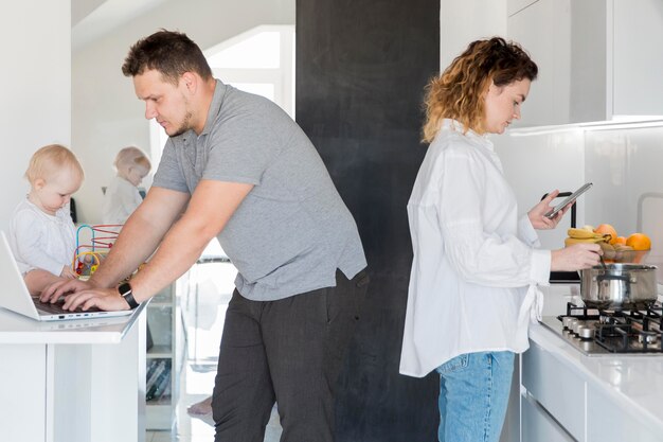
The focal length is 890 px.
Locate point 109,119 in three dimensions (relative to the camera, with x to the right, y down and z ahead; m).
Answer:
(-0.94, -0.43, 3.78)

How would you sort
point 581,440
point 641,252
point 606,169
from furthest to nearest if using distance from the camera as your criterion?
point 606,169 → point 641,252 → point 581,440

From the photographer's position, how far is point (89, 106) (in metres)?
3.79

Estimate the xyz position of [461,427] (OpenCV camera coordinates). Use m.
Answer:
(0.32, 0.52, 2.22)

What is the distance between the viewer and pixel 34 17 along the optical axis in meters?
3.40

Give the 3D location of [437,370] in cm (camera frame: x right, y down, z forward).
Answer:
(27, 39, 229)

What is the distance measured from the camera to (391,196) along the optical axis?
152 inches

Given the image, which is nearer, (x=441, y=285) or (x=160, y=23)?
(x=441, y=285)

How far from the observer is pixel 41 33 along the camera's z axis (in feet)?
11.2

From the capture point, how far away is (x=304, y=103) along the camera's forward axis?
3.82 metres

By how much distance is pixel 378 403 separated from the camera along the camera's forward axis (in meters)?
3.91

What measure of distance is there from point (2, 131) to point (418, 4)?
180cm

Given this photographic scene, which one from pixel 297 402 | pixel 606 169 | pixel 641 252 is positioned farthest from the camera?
pixel 606 169

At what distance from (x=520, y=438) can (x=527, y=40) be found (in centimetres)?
159

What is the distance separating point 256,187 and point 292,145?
0.49 feet

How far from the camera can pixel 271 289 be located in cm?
235

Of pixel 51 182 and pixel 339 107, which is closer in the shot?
pixel 51 182

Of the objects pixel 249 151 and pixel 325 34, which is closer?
pixel 249 151

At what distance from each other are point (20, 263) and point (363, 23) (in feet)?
5.82

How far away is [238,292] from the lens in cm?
247

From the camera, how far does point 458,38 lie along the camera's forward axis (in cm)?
387

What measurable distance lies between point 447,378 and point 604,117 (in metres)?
1.01

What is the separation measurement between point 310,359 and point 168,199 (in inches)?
26.5
